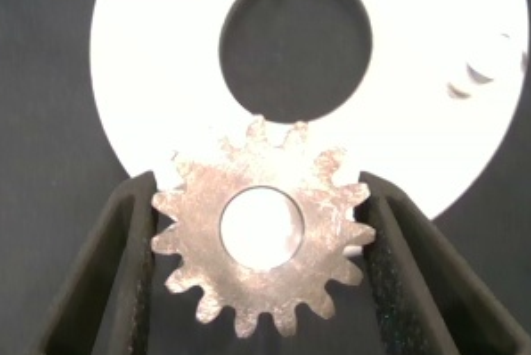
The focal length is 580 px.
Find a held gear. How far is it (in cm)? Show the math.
Location: (261, 248)
Edges: (167, 280), (360, 183)
Size in the image = sqrt((360 - 167)^2 + (280 - 183)^2) = 216 px
True size: about 4.0 cm
Distance = focal length * true size / size in the image = 580 * 4.0 / 216 = 10.7 cm
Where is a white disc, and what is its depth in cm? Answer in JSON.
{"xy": [157, 56], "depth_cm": 19.3}
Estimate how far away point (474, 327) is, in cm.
8.6
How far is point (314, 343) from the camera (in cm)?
19.6
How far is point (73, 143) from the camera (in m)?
0.207
